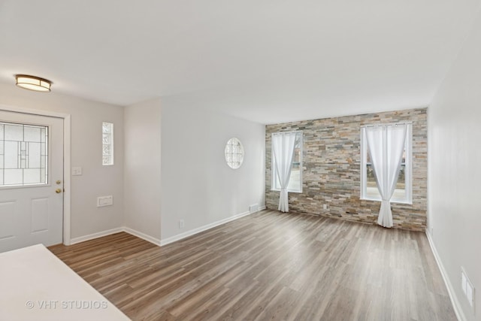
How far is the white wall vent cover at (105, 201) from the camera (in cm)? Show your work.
Edge pixels: (96, 202), (113, 200)
Actual span ≈ 30.7 cm
Span in pixels = sqrt((113 - 96)^2 + (202 - 200)^2) = 17 px
Focal length ≈ 220 px
Depth = focal length * actual span / span in pixels = 220 * 30.7 / 17 = 397.3 cm
